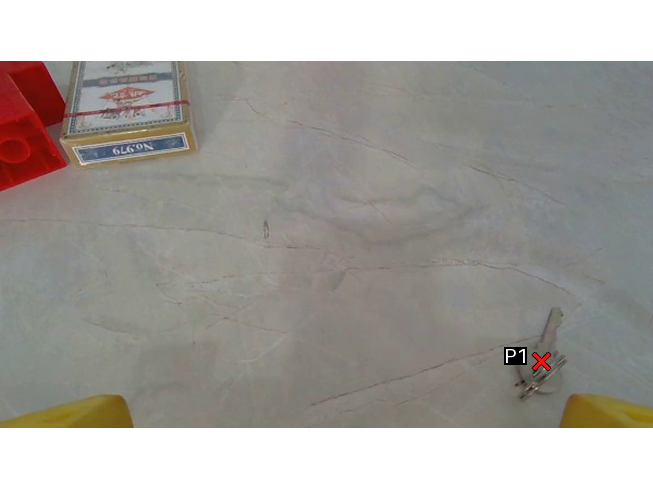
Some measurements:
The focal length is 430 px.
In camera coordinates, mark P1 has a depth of 16.1 cm.
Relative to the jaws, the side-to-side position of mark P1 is 7.5 cm right.
